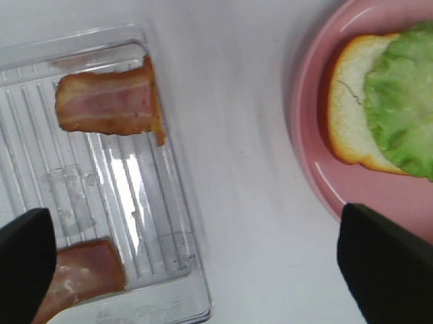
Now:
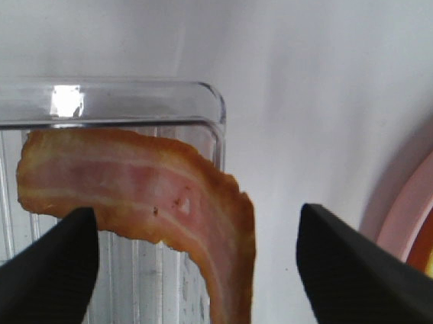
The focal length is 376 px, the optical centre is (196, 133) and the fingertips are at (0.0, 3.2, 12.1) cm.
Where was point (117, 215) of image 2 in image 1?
[115, 123]
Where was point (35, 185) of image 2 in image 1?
[67, 115]
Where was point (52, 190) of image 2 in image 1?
[76, 116]
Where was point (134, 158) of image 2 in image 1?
[117, 87]
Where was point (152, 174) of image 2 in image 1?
[129, 93]
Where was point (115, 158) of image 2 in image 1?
[107, 90]
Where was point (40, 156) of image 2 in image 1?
[66, 98]
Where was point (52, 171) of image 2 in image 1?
[74, 105]
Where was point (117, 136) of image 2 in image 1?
[106, 77]
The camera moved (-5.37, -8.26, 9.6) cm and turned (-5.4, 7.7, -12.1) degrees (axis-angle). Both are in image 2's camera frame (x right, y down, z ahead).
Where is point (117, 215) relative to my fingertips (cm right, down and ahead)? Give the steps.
Match in image 1: (115, 123)
Lens distortion: small
Without the rotation = (115, 123) rotated by (5.4, -7.7, 12.1) degrees = (68, 63)
Shift in y = 63 - 215 = -152 px
Pixels from centre = 63 - 133 = -70 px
Depth = (focal length · move down - pixels from centre · move ahead) / shift = (376 · (-8.26) - (-70) · 9.6) / (-152) = (-3105.76 - (-672)) / (-152) = -2433.76 / (-152) = 16.0 cm
Right of the camera = (x - centre x) · depth / focal length = (117 - 196) · 16.0 / 376 = -3.4 cm
Down from the camera = (y - centre y) · depth / focal length = (215 - 133) · 16.0 / 376 = 3.5 cm
Offset = (right, down, depth) - fingertips = (-3.4, 3.5, 16.0) - (0.0, 3.2, 12.1) = (-3.4, 0.3, 3.9) cm
If I closed now, would that point be between the fingertips? no
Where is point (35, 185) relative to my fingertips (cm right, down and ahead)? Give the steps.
Match in image 1: (67, 115)
Lens distortion: small
Without the rotation = (67, 115) rotated by (5.4, -7.7, 12.1) degrees = (17, 43)
Shift in y = 43 - 185 = -142 px
Pixels from centre = 43 - 133 = -90 px
Depth = (focal length · move down - pixels from centre · move ahead) / shift = (376 · (-8.26) - (-90) · 9.6) / (-142) = (-3105.76 - (-864)) / (-142) = -2241.76 / (-142) = 15.8 cm
Right of the camera = (x - centre x) · depth / focal length = (35 - 196) · 15.8 / 376 = -6.8 cm
Down from the camera = (y - centre y) · depth / focal length = (185 - 133) · 15.8 / 376 = 2.2 cm
Offset = (right, down, depth) - fingertips = (-6.8, 2.2, 15.8) - (0.0, 3.2, 12.1) = (-6.8, -1.0, 3.7) cm
If I closed now, would that point be between the fingertips? no
